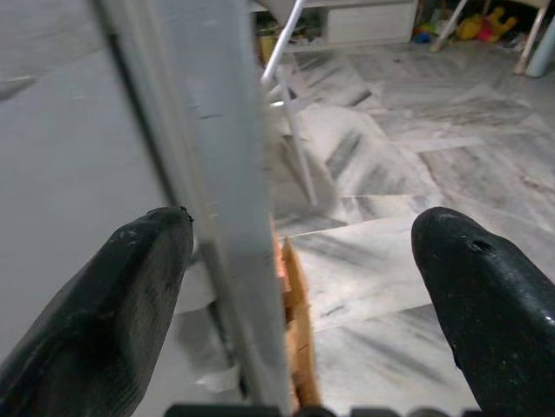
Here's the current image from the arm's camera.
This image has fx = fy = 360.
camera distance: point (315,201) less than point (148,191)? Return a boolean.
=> false
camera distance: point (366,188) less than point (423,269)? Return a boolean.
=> false
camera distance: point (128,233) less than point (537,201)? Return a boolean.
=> true
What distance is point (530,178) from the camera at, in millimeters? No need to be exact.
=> 1233 millimetres
